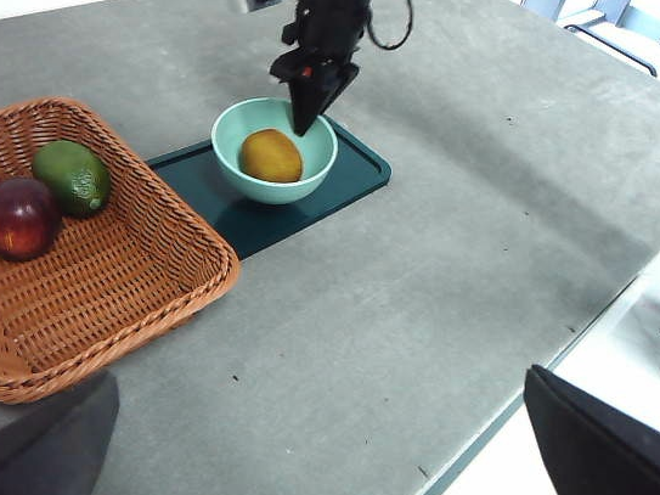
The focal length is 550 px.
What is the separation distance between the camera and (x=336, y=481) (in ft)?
1.29

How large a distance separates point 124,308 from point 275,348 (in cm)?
12.7

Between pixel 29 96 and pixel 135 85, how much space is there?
0.12 m

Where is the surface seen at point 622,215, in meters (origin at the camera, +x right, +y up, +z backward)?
(0.351, 0.038, -0.668)

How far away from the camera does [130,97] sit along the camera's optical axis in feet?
2.17

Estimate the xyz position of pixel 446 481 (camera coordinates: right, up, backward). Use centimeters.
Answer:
(8.6, -17.3, -40.9)

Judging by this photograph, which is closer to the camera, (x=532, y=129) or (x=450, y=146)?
(x=450, y=146)

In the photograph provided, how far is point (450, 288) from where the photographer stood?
53.8 centimetres

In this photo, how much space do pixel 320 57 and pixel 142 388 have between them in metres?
0.33

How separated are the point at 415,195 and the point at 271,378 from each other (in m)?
0.29

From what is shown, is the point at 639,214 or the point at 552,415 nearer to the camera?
the point at 552,415

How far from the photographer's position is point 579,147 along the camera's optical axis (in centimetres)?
75.6

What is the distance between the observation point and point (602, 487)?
3.67 inches

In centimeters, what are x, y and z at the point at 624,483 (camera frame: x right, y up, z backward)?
(4.6, -3.7, -8.7)

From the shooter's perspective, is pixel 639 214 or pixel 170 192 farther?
pixel 639 214

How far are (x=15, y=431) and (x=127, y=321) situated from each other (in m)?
0.36

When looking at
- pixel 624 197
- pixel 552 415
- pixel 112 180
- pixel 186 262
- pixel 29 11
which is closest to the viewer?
pixel 552 415

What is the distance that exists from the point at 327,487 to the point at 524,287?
0.948ft

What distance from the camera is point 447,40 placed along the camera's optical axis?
91.7 cm

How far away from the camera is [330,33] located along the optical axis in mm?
502

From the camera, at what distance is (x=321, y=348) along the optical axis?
466 millimetres

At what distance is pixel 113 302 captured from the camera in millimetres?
452

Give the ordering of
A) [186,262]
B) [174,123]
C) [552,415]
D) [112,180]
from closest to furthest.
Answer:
[552,415], [186,262], [112,180], [174,123]
